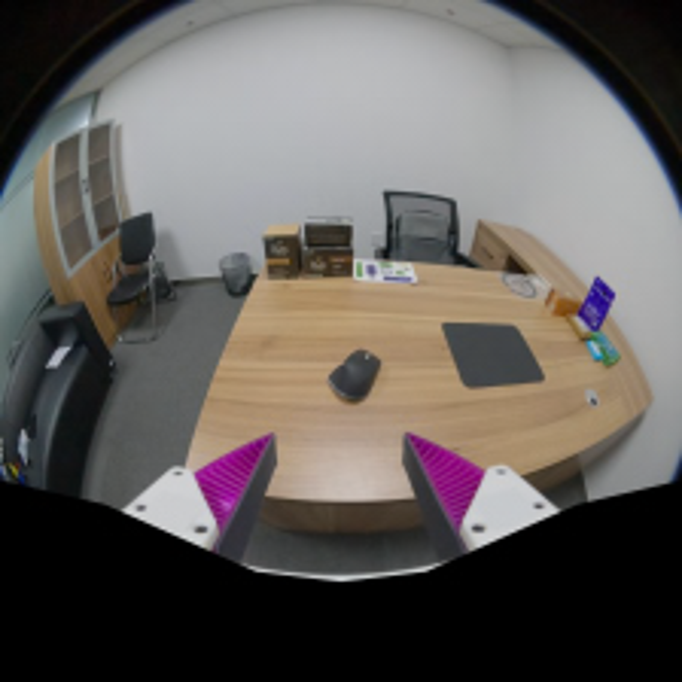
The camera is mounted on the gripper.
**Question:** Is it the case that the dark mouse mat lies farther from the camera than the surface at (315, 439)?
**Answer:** yes

